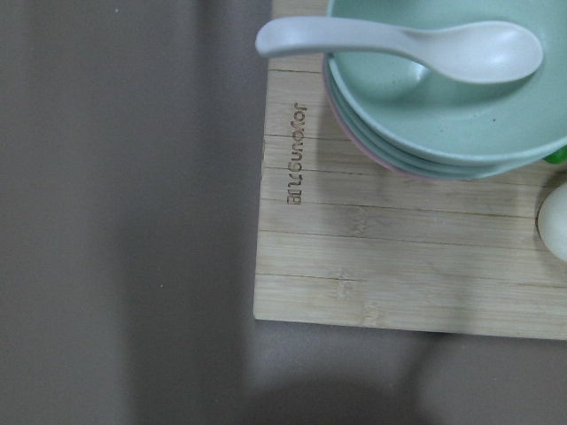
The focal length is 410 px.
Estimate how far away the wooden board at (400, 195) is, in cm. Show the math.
Actual span ≈ 19.4 cm
Edge pixels: (262, 186), (539, 204)
Span in pixels = √((539 − 262)² + (204 − 186)²) = 278 px
Depth = focal length × actual span / span in pixels = 410 × 19.4 / 278 = 28.6 cm
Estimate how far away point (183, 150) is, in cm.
30.0
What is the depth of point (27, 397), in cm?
31.2
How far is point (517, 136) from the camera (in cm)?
19.5
